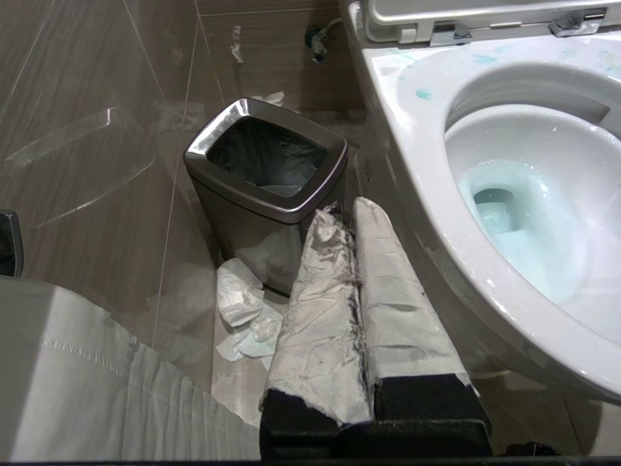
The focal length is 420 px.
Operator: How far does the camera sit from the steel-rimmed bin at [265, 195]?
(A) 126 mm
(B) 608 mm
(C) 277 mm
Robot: B
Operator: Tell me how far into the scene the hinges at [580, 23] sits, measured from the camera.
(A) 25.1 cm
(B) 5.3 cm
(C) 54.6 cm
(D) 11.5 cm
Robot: C
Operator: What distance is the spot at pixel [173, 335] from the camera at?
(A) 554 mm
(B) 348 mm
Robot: A
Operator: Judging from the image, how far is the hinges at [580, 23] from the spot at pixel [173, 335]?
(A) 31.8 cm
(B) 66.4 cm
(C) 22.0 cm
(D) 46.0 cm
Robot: B
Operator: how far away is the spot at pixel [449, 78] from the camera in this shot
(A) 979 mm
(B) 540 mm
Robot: B
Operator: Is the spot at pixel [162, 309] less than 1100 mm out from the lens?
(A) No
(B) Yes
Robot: B
